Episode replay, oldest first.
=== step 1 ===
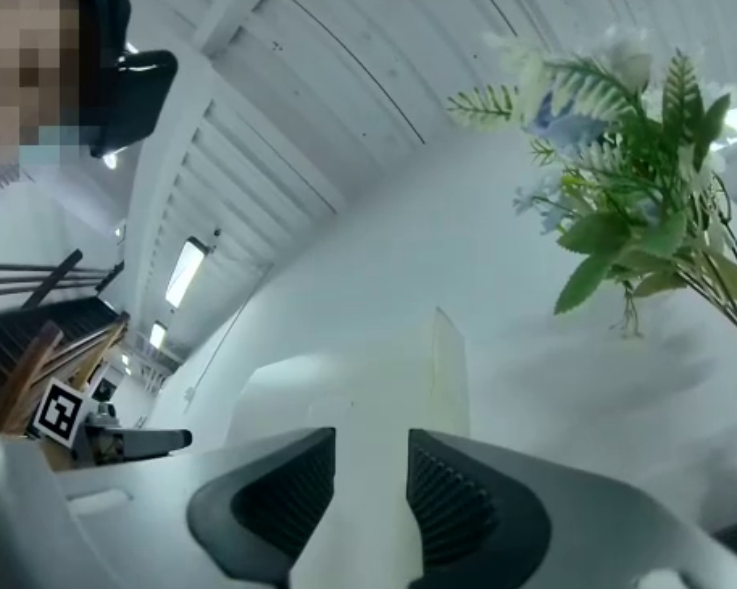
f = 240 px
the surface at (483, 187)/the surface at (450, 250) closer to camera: the surface at (450, 250)
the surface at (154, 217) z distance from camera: 1.742m
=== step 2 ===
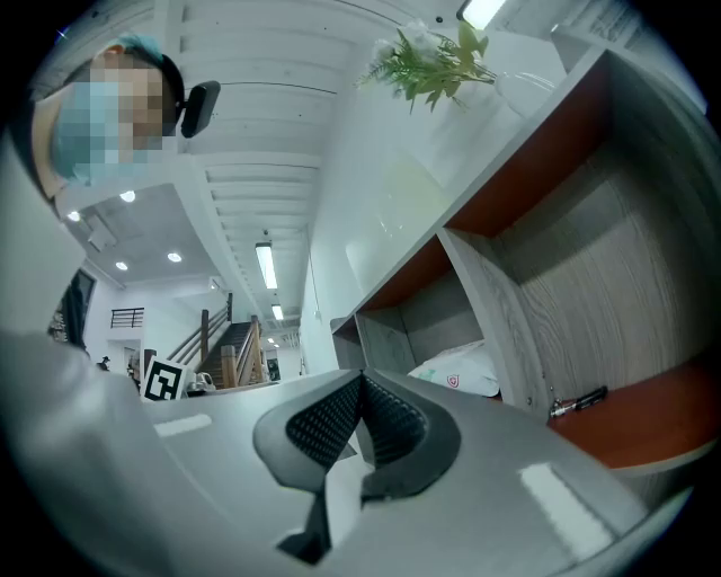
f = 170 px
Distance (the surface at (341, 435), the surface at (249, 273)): 3.438m
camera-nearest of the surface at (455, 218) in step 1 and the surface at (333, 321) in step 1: the surface at (455, 218) in step 1
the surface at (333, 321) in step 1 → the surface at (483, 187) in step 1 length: 0.442m
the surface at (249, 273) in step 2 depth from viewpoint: 2.786m
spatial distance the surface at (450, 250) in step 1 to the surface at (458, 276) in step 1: 0.075m
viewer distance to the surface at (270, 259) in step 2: 2.086m
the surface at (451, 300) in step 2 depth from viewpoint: 0.317m
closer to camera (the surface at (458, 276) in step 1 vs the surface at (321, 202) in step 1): the surface at (458, 276) in step 1
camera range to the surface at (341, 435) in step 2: 0.082m
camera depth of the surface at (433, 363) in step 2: 0.239m
